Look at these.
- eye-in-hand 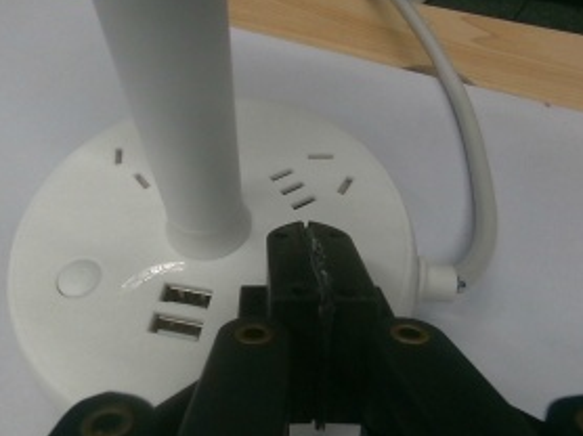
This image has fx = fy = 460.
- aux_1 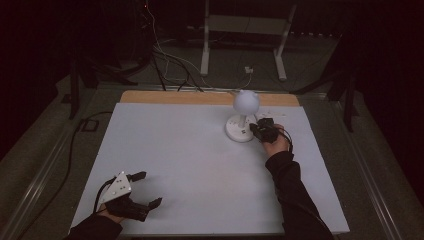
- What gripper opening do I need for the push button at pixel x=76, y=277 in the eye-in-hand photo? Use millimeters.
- 12 millimetres
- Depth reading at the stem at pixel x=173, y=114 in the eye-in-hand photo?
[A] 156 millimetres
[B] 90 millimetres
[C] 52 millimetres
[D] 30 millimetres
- [B]
